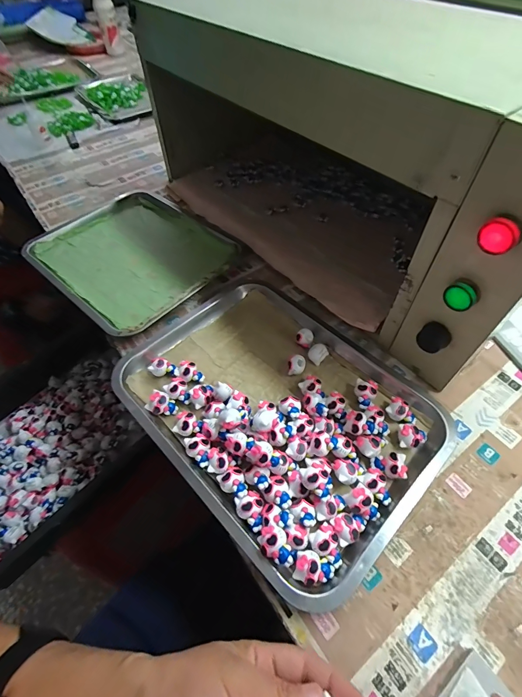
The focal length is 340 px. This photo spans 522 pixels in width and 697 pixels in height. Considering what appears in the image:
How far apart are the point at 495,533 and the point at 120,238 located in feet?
2.21

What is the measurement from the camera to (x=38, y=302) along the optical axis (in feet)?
3.47

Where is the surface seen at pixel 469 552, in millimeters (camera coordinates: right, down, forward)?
(198, 193, 326)

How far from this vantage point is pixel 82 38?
130.3 centimetres

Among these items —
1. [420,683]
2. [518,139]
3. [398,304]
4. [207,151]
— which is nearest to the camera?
[518,139]

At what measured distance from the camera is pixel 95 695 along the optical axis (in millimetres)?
219

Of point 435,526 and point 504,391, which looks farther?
point 504,391

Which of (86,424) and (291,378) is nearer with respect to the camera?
(291,378)

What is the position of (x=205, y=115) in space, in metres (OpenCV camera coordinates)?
(-0.107, -0.447, 0.661)

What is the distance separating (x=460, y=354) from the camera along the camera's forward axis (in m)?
0.37

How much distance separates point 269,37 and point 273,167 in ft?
1.14

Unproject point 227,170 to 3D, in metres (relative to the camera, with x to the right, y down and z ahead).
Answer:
(-0.067, -0.360, 0.697)

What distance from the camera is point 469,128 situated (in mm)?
258

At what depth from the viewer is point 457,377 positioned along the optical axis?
1.426 ft

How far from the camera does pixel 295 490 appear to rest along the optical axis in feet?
1.12

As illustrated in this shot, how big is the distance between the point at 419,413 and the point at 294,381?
0.15 m

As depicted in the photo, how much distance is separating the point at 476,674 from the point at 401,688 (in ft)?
0.19

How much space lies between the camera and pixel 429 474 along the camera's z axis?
34.6 centimetres

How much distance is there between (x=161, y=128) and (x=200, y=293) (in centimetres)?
37.3

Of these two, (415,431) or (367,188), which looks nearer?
(415,431)

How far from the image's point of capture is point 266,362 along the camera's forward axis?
44.9 cm

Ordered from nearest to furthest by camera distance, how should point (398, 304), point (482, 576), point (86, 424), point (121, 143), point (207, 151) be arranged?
1. point (482, 576)
2. point (398, 304)
3. point (86, 424)
4. point (207, 151)
5. point (121, 143)

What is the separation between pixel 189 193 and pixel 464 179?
541mm
